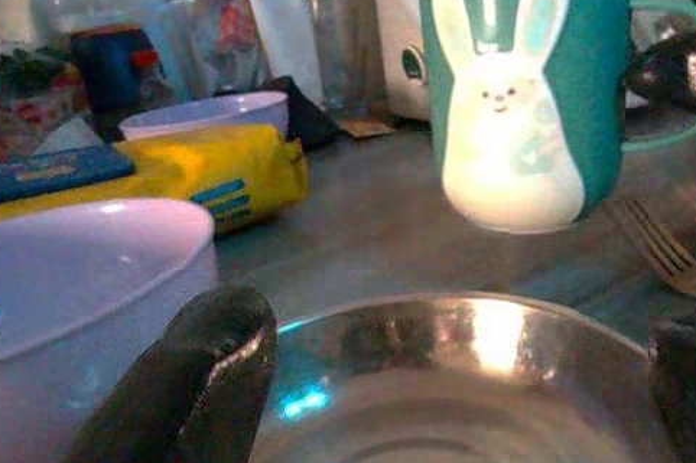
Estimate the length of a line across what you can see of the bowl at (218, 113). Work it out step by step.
True span ≈ 14.1 cm
Edge pixels: (130, 117), (287, 111)
Apparent span = √((287 - 130)² + (117 - 111)²) = 157 px
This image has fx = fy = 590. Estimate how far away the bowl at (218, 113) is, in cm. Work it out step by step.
Distance from the camera = focal length × true span / apparent span = 590 × 14.1 / 157 = 53.0 cm
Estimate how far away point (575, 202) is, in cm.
22.5
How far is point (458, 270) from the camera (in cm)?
29.6
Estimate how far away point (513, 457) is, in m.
0.17
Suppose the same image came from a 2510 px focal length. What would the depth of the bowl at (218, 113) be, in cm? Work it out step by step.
Distance from the camera = focal length × true span / apparent span = 2510 × 14.1 / 157 = 225.4 cm
